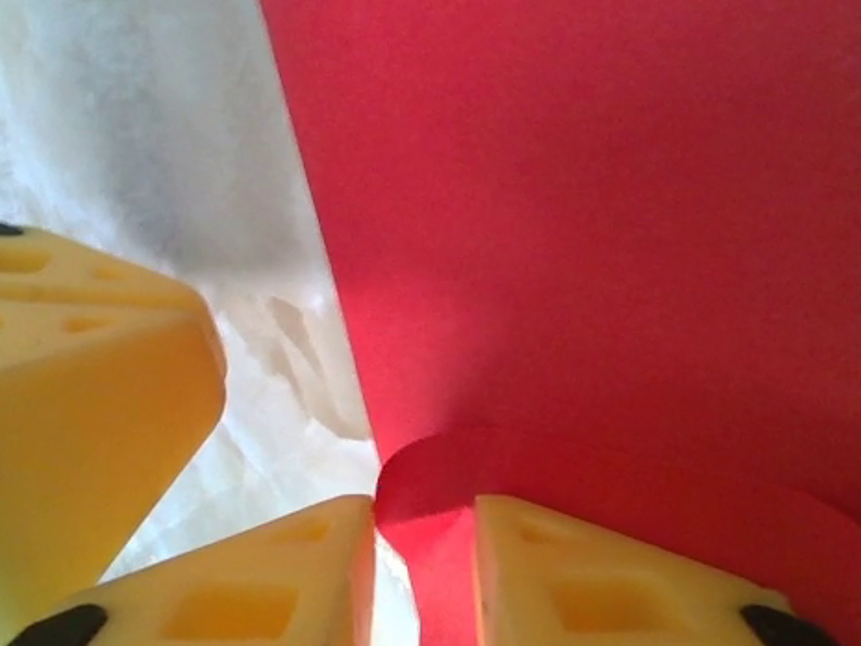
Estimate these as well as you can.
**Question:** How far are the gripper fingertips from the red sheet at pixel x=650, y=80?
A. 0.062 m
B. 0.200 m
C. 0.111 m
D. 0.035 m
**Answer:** A. 0.062 m

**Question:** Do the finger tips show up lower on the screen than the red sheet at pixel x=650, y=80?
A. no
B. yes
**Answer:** B. yes

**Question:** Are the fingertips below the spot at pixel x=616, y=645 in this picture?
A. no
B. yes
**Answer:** A. no

